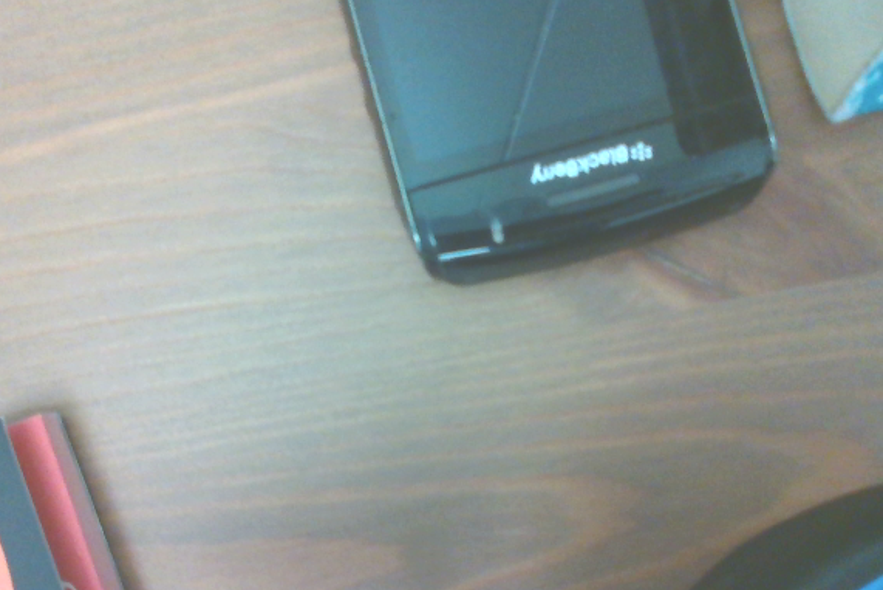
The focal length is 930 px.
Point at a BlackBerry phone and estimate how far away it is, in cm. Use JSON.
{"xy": [560, 110], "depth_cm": 15.8}
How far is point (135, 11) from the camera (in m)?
0.179
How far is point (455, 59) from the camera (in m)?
0.160
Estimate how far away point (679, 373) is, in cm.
17.7
